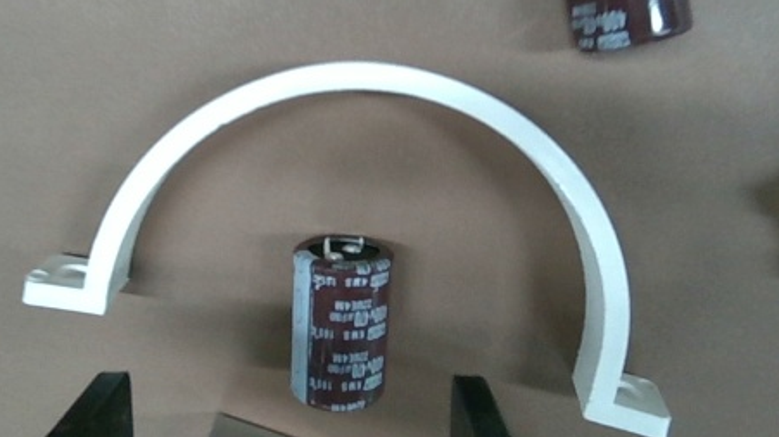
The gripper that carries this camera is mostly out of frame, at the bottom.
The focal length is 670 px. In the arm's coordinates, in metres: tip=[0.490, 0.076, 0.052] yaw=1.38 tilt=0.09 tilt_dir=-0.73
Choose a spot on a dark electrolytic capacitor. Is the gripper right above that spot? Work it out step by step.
Dark electrolytic capacitor: at (344, 323)
Where the gripper would land: (302, 361)
Error right in the image ≈ 0.013 m
Error up in the image ≈ 0.013 m
Image right, in the arm's axes = (cos(yaw), sin(yaw)) = (cos(1.38), sin(1.38)) = (0.190, 0.982)
Image up, in the arm's axes = (-sin(yaw), cos(yaw)) = (-0.982, 0.190)
Move = error right * image right + error up * image up = 0.013 * (0.190, 0.982) + 0.013 * (-0.982, 0.190) = (-0.010, 0.015) m
Goal = tip + move = (0.490, 0.076) + (-0.010, 0.015) = (0.480, 0.091) m
Length of the move = sqrt((-0.010)^2 + 0.015^2) = 0.018 m
Lined up (within 0.02 m)? 0.018 < 0.02, so yes
